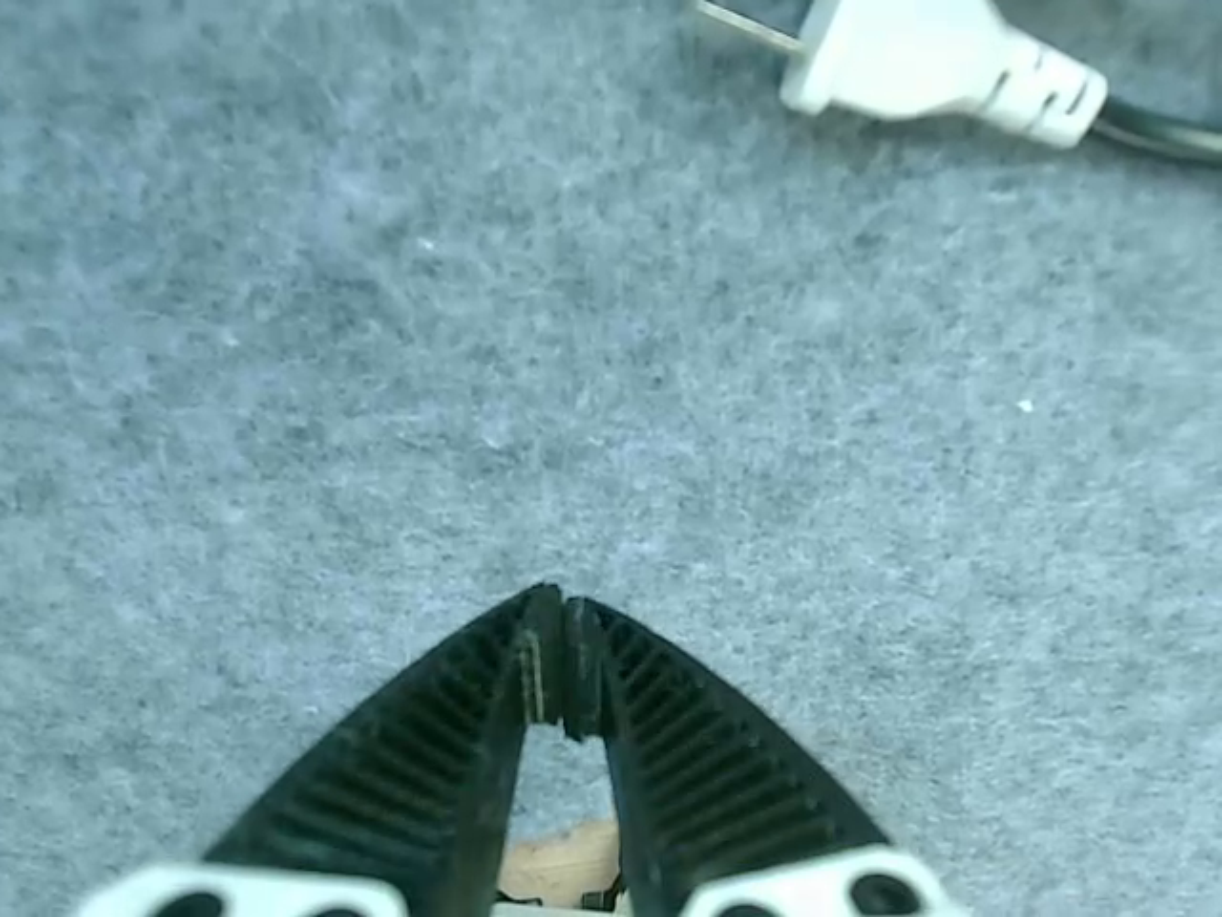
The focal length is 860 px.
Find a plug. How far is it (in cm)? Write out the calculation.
Pixel: (881, 58)
Opposite edges: (752, 39), (1106, 84)
Apparent size = √((1106 - 752)² + (84 - 39)²) = 357 px
Real size ≈ 4.5 cm
Depth = focal length × real size / apparent size = 860 × 4.5 / 357 = 10.8 cm
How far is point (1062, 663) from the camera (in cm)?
15.9
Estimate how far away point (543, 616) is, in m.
0.120
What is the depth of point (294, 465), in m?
0.142
